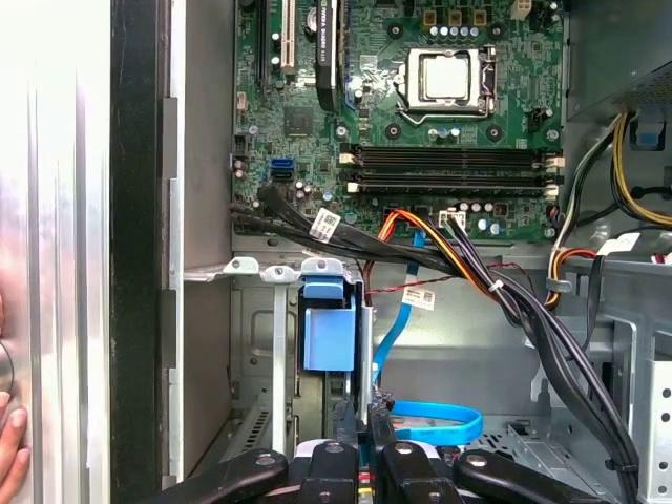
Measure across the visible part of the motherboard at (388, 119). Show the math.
Actual span ≈ 24.3 cm
Opposite edges: (236, 118), (561, 121)
Apparent span = √((561 - 236)² + (121 - 118)²) = 325 px
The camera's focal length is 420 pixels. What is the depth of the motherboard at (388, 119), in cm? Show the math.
Depth = focal length · actual span / apparent span = 420 · 24.3 / 325 = 31.4 cm
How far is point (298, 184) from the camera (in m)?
0.30
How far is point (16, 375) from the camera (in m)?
0.34
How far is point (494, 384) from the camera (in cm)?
33.2
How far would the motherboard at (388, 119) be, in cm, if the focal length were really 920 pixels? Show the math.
Depth = focal length · actual span / apparent span = 920 · 24.3 / 325 = 68.8 cm
